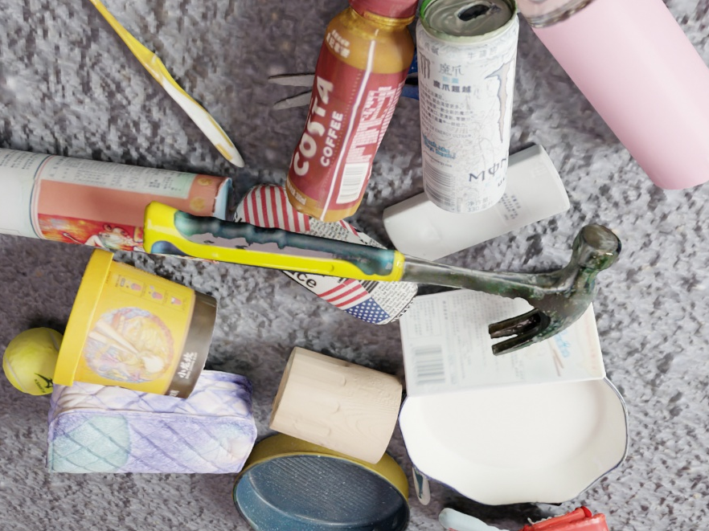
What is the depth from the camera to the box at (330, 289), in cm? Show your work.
Opposite edges: (241, 199), (408, 306)
True size across the line of sight ≈ 16.1 cm
Size in the image = sqrt((408 - 241)^2 + (306 - 199)^2) = 198 px
Focal length ≈ 740 px
Distance from the camera = focal length * true size / size in the image = 740 * 16.1 / 198 = 60.2 cm
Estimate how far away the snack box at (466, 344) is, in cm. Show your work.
Opposite edges: (402, 345), (597, 328)
True size across the line of sight ≈ 16.0 cm
Size in the image = sqrt((597 - 402)^2 + (345 - 328)^2) = 196 px
Distance from the camera = focal length * true size / size in the image = 740 * 16.0 / 196 = 60.4 cm
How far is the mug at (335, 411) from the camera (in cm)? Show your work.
Opposite edges: (279, 385), (395, 424)
True size across the line of sight ≈ 11.8 cm
Size in the image = sqrt((395 - 279)^2 + (424 - 385)^2) = 122 px
Distance from the camera = focal length * true size / size in the image = 740 * 11.8 / 122 = 71.6 cm
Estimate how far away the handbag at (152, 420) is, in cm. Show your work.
Opposite edges: (49, 421), (254, 421)
True size across the line of sight ≈ 20.0 cm
Size in the image = 254 - 49 = 205 px
Distance from the camera = focal length * true size / size in the image = 740 * 20.0 / 205 = 72.2 cm
